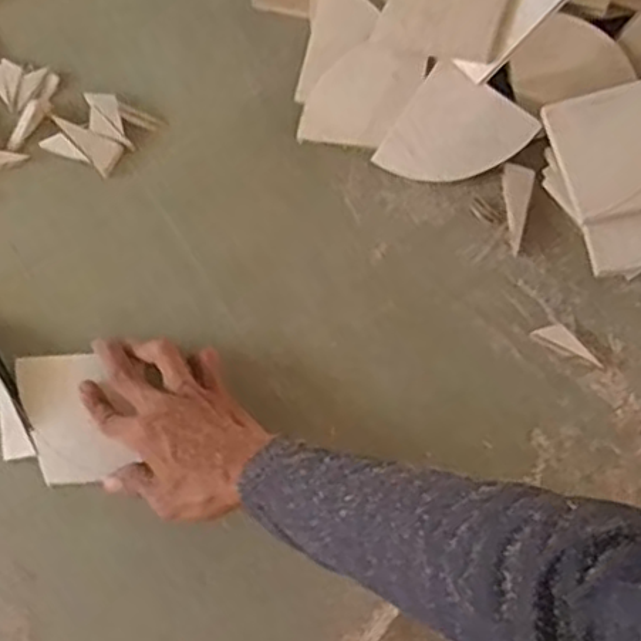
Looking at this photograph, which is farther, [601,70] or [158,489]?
[601,70]

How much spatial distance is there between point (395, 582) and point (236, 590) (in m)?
0.191

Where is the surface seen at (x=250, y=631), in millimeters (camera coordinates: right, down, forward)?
(-50, 220, 571)

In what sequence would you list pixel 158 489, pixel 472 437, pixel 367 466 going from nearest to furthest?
1. pixel 367 466
2. pixel 158 489
3. pixel 472 437

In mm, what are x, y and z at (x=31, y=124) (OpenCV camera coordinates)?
(-247, -166, 708)

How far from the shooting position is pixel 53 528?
0.593m

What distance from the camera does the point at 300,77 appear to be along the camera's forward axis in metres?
0.718

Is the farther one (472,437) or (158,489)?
(472,437)

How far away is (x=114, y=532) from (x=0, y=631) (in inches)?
4.12

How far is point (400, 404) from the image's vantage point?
62.4cm

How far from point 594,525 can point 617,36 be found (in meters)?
0.464

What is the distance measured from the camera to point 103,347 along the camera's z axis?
2.057 feet

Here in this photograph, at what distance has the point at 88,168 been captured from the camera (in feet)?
2.285

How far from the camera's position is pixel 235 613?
0.574m

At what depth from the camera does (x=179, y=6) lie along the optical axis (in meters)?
0.754

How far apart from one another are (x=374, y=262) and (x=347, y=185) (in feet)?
0.237

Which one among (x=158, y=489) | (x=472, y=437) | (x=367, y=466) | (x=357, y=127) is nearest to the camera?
(x=367, y=466)

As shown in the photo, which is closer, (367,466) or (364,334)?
(367,466)

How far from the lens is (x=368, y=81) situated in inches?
27.07

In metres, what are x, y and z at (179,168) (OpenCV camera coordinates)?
(-0.119, -0.126, 0.699)

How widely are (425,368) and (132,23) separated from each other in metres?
0.406

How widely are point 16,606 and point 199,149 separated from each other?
1.275 ft

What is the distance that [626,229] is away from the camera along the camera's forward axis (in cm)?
62.6
